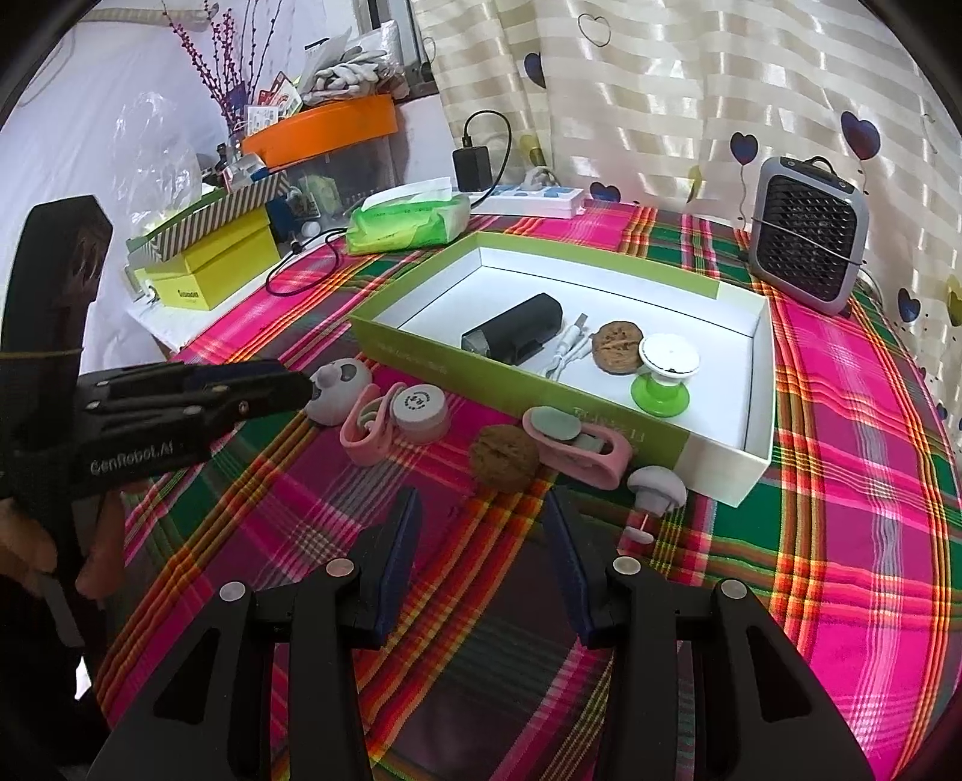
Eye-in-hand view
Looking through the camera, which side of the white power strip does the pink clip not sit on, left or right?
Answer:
right
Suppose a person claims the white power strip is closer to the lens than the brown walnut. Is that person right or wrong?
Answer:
wrong
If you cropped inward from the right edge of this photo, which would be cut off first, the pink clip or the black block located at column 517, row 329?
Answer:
the black block
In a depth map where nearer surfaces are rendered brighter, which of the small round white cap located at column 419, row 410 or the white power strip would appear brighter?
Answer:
the small round white cap
